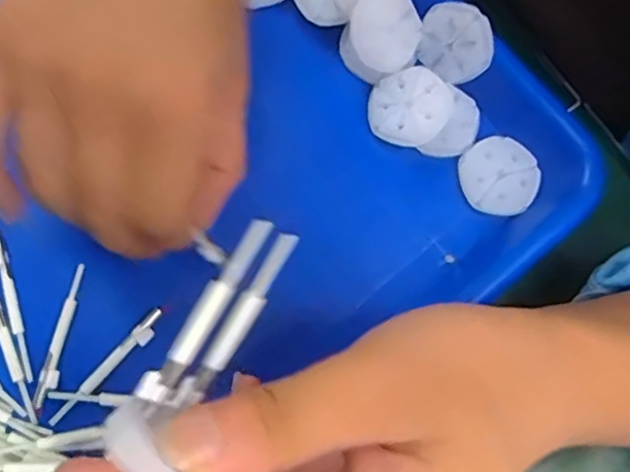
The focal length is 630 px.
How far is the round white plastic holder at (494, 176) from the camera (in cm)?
30.3
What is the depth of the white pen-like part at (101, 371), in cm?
27.4
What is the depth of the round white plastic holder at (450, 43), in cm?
30.2
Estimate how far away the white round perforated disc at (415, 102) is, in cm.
30.1
